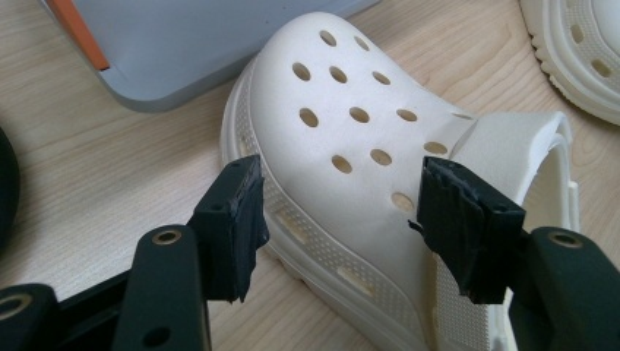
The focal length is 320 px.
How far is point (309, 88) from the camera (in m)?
0.139
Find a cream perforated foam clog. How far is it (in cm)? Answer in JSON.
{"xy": [341, 122], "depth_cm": 13.5}
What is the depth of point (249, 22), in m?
0.215
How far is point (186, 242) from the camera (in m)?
0.067
